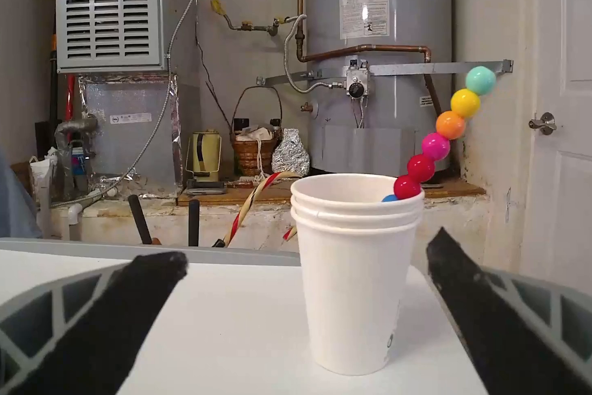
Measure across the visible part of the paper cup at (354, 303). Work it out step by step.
Actual size ≈ 14.1 cm
Endpoints: (353, 374), (358, 174)
Size in pixels = √((358 − 353)² + (374 − 174)²) = 200 px
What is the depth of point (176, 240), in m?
1.30
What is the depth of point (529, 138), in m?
1.26
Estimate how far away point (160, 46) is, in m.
1.25
